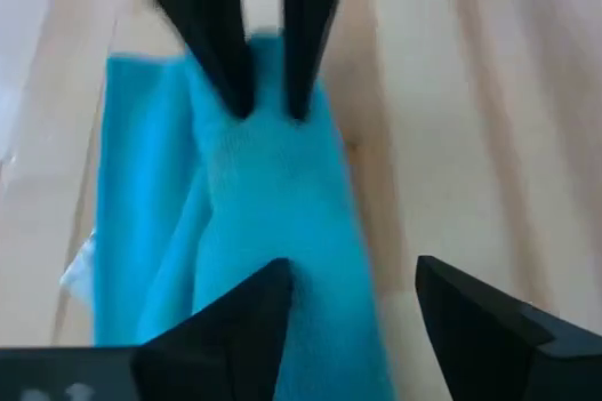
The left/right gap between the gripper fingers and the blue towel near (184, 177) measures 6.5 cm to the left.
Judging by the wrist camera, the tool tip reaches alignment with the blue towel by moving up.
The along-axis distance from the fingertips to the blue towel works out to 5.3 cm.
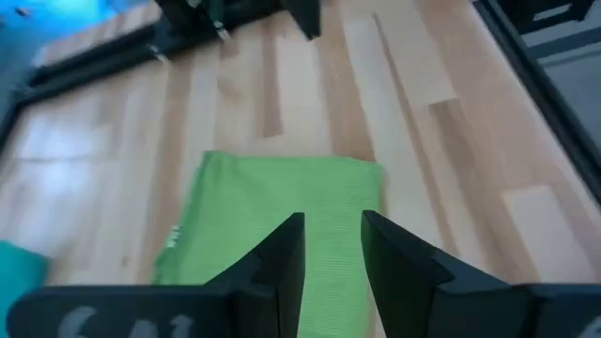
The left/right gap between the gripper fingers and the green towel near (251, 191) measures 6.5 cm to the left.
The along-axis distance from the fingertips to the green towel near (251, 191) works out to 19.3 cm.
